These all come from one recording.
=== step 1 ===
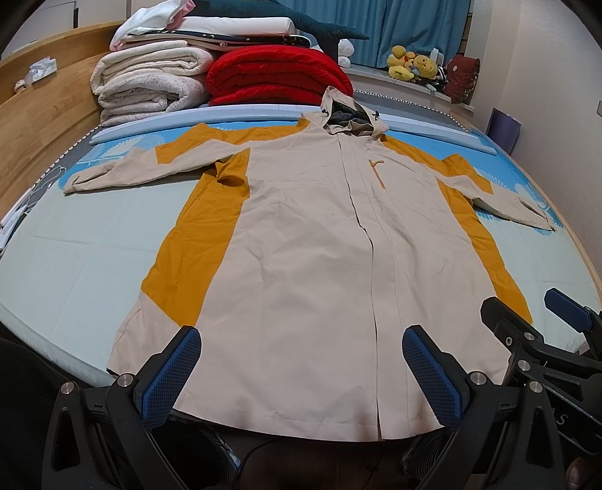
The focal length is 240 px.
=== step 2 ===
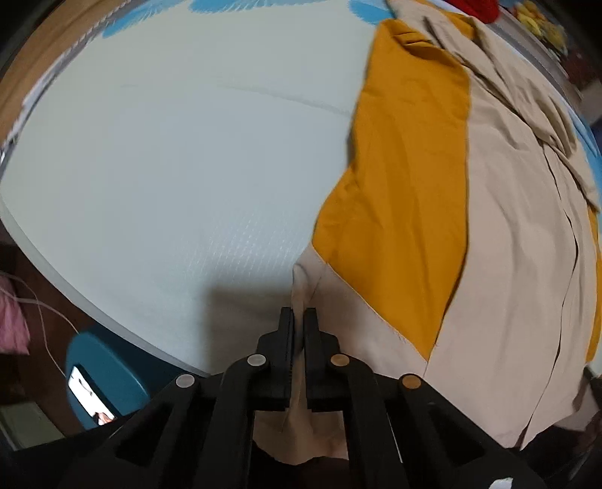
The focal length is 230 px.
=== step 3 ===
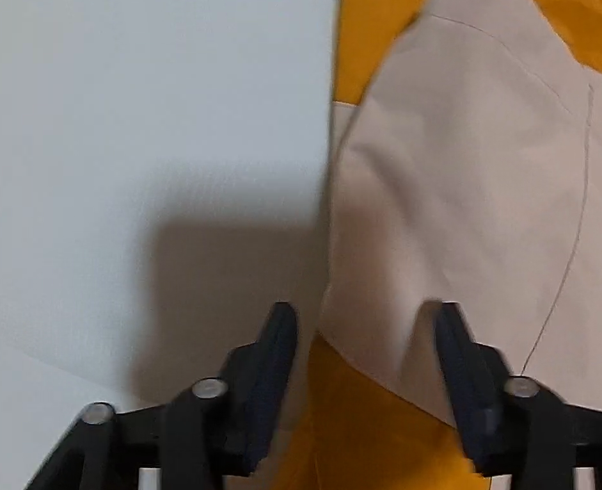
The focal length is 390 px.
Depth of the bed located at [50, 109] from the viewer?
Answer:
Approximately 150 millimetres.
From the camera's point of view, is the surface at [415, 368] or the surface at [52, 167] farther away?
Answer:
Looks like the surface at [52, 167].
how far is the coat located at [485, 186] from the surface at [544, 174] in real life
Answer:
35 millimetres or so.
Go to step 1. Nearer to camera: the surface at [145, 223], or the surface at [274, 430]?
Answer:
The surface at [274, 430] is closer to the camera.
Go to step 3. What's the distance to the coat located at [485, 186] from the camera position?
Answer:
Approximately 123 millimetres.
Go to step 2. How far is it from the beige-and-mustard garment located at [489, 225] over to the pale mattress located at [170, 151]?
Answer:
About 248 millimetres, straight-line.
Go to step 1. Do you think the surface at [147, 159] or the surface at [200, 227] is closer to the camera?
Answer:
Pretty sure it's the surface at [200, 227].
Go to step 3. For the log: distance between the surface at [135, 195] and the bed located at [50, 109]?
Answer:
Estimated: 64 millimetres.
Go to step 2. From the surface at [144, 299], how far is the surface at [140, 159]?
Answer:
About 106 millimetres, straight-line.
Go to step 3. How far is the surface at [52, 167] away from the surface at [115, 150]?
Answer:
~34 millimetres
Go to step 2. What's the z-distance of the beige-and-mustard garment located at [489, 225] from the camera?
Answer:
Close to 133 millimetres.
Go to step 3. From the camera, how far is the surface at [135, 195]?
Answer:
Maybe 155 millimetres.
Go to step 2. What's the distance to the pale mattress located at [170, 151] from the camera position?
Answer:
I'd say 140 millimetres.
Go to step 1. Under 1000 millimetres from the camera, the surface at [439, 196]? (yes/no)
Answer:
Yes.
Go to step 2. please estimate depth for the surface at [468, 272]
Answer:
Depth: 126 millimetres.
